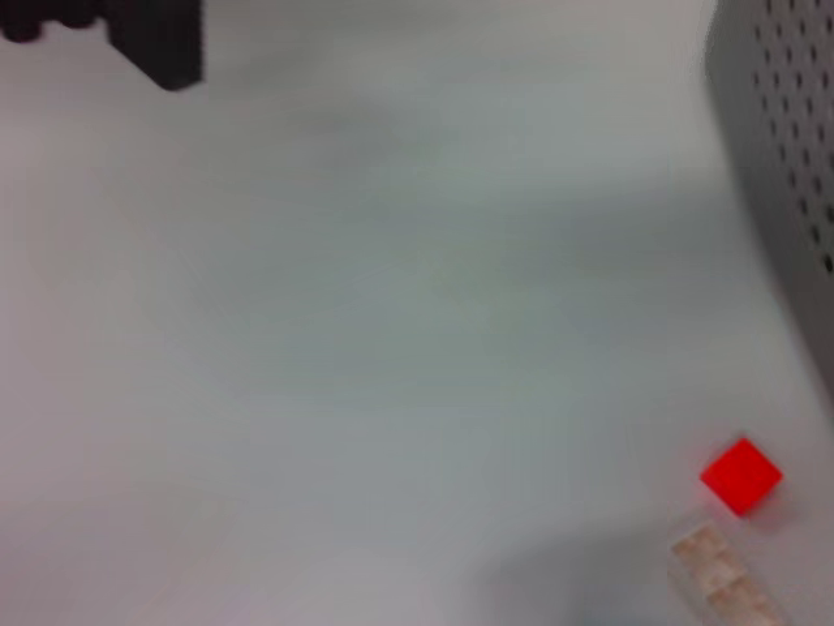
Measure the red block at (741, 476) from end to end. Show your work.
Real size ≈ 1.9 cm
Edge pixels: (719, 499), (764, 454)
Size in pixels = sqrt((764 - 719)^2 + (499 - 454)^2) = 64 px
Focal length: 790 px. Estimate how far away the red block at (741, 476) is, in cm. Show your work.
Distance from the camera = focal length * real size / size in pixels = 790 * 1.9 / 64 = 23.5 cm
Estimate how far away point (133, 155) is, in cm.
30.4
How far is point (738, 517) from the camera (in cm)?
23.3
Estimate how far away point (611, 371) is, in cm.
25.6
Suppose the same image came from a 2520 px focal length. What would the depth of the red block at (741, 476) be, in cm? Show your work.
Distance from the camera = focal length * real size / size in pixels = 2520 * 1.9 / 64 = 74.8 cm
